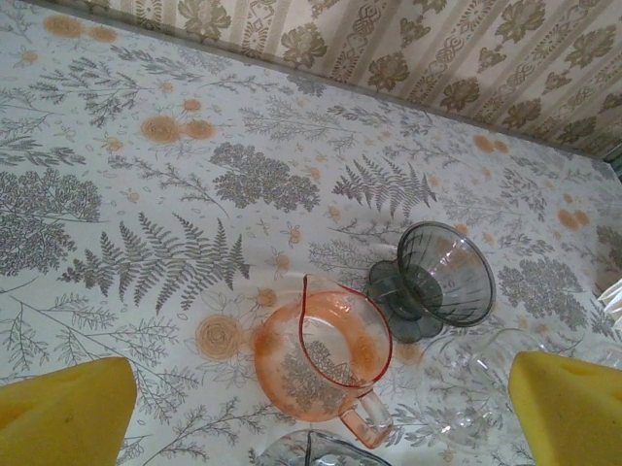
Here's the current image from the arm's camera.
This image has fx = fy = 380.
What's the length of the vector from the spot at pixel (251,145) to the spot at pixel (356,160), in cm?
About 14.0 cm.

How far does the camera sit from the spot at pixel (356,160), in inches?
About 19.7 in.

